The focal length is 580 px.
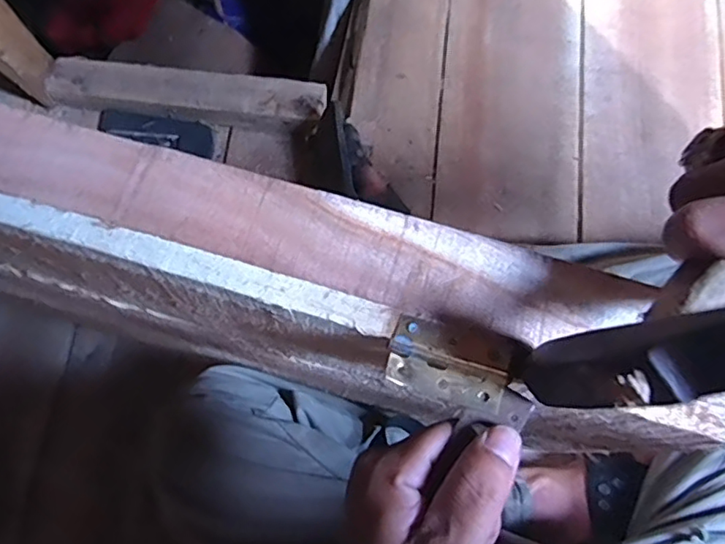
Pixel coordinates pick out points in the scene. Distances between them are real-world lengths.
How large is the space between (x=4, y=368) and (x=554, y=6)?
2.743 feet

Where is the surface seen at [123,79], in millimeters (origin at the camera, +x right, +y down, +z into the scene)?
(-302, -242, 719)

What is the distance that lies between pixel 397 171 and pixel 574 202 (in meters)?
0.218

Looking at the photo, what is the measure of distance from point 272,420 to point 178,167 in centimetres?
25.3

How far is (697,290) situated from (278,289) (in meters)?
0.164

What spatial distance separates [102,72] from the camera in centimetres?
72.5

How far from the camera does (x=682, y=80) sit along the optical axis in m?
0.761

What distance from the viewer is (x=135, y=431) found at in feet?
2.050

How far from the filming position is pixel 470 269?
0.268m

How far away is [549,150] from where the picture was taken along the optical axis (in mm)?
732

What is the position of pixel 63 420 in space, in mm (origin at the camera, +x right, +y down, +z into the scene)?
(-341, 169, 643)

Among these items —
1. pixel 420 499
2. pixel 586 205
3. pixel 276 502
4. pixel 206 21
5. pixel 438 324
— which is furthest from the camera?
pixel 206 21

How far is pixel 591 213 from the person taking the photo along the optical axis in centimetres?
71.0

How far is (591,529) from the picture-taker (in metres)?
0.545

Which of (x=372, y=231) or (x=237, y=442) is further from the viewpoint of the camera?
(x=237, y=442)

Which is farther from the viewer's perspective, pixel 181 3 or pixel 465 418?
pixel 181 3

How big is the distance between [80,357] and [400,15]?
1.948ft

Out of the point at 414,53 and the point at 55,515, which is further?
the point at 414,53

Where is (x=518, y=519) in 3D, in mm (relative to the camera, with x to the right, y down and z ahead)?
(146, 233, 547)

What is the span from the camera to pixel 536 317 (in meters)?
0.261

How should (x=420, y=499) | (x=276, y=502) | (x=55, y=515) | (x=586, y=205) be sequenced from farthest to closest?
(x=586, y=205) → (x=55, y=515) → (x=276, y=502) → (x=420, y=499)

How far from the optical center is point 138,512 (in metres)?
0.597

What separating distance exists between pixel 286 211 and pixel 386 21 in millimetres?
590
